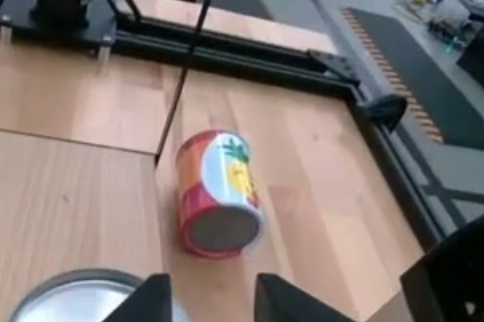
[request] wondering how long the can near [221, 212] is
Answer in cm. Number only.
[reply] 10.3
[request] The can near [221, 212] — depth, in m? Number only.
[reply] 0.377
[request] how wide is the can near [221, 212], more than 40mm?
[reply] Yes.
